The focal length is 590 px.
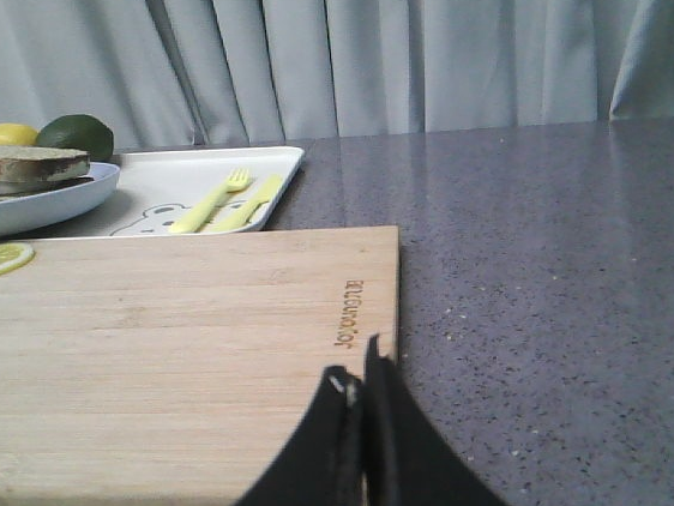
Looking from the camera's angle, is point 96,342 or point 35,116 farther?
point 35,116

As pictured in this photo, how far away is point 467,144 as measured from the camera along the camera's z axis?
0.677 m

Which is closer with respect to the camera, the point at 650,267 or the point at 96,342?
the point at 96,342

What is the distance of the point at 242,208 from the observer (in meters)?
0.506

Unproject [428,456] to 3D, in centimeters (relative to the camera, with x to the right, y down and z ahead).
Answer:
(1.2, 2.7, 7.9)

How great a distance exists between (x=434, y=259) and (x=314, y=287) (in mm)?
100

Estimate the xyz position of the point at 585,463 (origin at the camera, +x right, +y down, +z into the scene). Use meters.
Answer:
(0.092, 0.078, 0.220)

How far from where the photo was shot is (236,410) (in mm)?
241

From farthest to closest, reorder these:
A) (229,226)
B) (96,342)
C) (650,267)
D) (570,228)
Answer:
(229,226)
(570,228)
(650,267)
(96,342)

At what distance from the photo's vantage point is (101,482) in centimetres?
21.3

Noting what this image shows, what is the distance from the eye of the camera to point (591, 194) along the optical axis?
0.488 metres

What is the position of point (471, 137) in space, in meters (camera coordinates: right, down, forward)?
(0.162, -0.139, 0.706)

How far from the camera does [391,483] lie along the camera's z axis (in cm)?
7.3

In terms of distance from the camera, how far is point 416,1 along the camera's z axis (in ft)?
2.312

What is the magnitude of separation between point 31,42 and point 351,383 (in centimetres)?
81.0

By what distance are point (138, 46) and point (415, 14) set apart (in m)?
0.342

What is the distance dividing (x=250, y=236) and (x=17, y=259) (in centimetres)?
15.4

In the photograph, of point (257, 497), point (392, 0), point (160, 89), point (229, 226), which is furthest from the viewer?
point (160, 89)

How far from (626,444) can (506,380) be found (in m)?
0.056

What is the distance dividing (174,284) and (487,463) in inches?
8.27

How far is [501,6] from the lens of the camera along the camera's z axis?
68.9 centimetres

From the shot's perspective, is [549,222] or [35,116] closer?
[549,222]

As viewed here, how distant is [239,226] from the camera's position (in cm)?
46.6
